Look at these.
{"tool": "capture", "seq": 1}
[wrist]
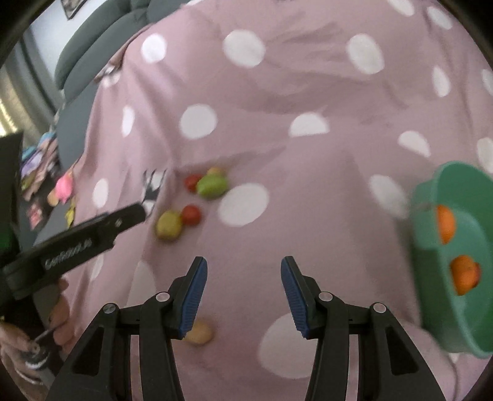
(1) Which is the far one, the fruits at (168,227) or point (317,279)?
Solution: fruits at (168,227)
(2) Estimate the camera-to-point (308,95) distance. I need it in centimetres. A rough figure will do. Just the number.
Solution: 26
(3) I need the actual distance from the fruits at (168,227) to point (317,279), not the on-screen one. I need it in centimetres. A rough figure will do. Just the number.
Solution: 18
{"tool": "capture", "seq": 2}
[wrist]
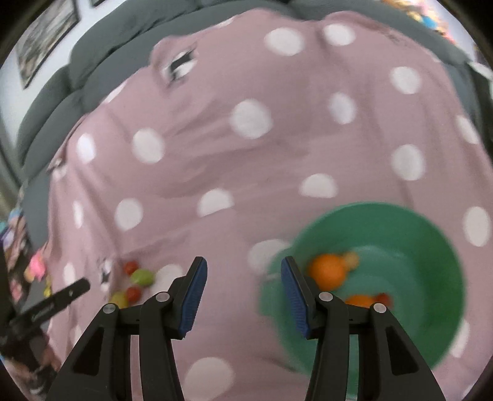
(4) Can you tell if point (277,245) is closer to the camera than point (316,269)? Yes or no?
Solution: No.
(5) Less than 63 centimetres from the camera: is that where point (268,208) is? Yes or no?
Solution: Yes.
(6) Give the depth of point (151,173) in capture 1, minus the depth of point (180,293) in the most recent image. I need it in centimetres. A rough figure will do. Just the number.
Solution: 23
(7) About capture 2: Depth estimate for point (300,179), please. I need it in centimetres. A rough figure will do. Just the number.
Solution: 36
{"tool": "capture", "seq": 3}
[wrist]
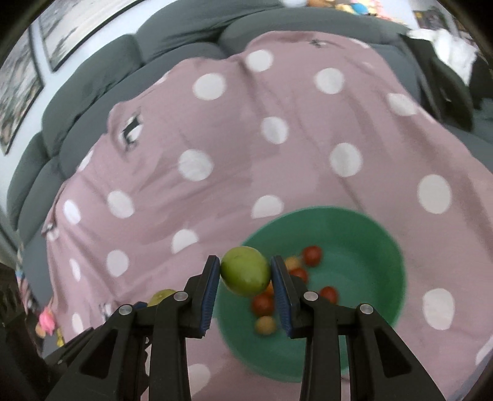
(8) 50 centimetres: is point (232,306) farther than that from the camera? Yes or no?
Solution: No.
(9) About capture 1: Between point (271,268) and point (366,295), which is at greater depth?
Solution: point (271,268)
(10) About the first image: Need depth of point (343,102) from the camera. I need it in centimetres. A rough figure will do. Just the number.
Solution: 25
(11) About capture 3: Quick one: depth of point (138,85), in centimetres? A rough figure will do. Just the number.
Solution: 43
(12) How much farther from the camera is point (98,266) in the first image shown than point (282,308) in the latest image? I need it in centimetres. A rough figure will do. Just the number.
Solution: 18
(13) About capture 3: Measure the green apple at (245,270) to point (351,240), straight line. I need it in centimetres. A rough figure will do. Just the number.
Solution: 18
